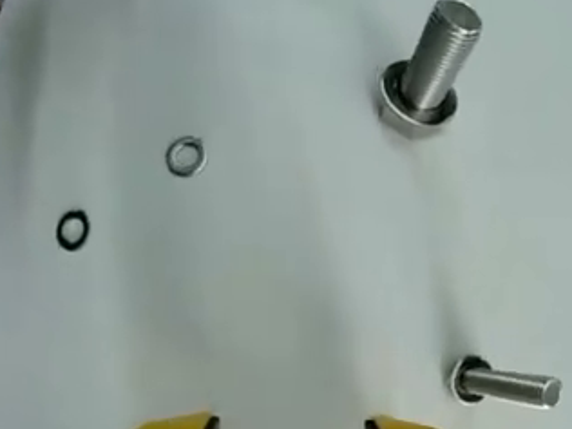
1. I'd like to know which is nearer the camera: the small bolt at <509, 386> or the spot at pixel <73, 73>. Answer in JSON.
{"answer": "small bolt at <509, 386>"}
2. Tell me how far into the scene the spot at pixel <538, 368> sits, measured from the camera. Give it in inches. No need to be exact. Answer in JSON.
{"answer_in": 5}
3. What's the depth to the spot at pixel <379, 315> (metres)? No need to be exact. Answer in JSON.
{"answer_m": 0.14}
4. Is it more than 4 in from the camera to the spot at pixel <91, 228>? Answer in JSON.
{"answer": true}
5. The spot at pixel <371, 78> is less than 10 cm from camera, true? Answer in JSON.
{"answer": false}
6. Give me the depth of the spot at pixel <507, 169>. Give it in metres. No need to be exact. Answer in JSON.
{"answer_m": 0.16}
